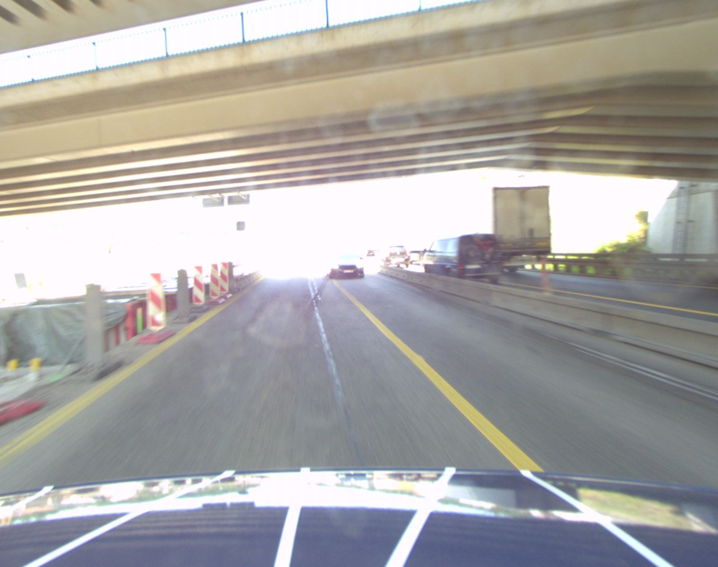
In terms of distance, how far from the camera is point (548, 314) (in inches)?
341

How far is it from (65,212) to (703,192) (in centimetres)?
3304

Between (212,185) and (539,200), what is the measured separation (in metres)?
14.5

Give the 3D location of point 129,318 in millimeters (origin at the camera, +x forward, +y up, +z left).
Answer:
(9577, -834, 5486)

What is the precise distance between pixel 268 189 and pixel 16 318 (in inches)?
526

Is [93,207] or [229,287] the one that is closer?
[229,287]

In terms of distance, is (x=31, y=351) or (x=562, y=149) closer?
(x=31, y=351)

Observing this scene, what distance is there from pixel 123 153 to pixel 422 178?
1316 cm

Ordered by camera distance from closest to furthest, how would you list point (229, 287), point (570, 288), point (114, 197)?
1. point (570, 288)
2. point (229, 287)
3. point (114, 197)

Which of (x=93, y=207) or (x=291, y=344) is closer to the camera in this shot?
(x=291, y=344)

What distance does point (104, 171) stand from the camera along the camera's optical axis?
48.5ft

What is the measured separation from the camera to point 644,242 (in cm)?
2381

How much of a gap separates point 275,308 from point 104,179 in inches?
418

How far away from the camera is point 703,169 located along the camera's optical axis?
17683 millimetres

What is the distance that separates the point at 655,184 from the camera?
23.4 metres

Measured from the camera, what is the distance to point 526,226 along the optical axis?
1904 centimetres

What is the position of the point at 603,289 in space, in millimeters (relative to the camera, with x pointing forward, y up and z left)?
(14567, -136, -7466)

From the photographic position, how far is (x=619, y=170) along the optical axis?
19590 mm

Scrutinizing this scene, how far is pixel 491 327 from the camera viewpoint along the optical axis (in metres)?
8.83

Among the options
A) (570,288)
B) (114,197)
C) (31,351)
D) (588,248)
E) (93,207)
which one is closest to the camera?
(31,351)

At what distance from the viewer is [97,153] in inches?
495

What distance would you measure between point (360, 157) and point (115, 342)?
11.4 m

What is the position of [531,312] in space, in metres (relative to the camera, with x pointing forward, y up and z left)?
(9.23, -0.55, -3.38)
